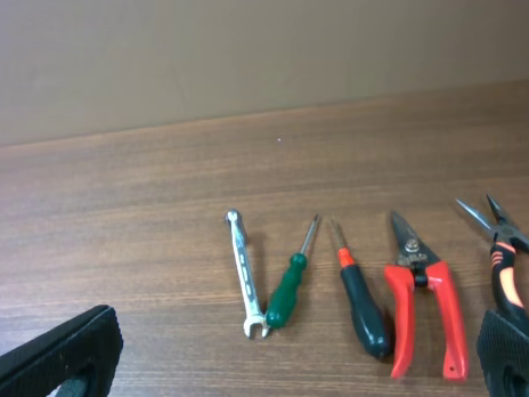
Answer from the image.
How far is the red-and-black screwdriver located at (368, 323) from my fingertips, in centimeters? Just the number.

17.6

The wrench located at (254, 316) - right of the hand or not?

No.

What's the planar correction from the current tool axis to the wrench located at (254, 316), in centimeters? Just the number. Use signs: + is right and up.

-3.5, -13.6

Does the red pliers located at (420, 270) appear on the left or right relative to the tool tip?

right

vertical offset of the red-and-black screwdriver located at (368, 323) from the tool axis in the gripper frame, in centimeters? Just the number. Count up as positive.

-11.8

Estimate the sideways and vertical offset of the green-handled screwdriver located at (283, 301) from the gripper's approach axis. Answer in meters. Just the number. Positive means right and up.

-0.013, -0.125

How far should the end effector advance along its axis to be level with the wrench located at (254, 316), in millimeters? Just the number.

148

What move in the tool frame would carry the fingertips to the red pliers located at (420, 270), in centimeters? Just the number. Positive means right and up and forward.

9.6, -11.0, 17.1

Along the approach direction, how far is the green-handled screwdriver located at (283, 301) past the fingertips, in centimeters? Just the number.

15.1

